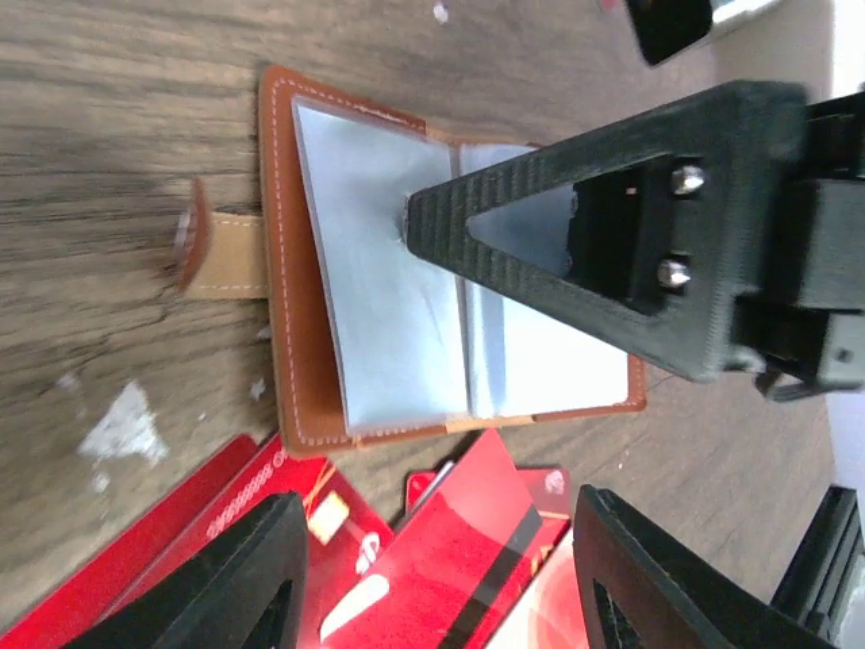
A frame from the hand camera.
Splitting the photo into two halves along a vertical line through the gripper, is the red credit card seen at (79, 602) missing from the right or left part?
right
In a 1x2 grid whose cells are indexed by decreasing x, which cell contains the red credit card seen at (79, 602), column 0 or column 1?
column 1
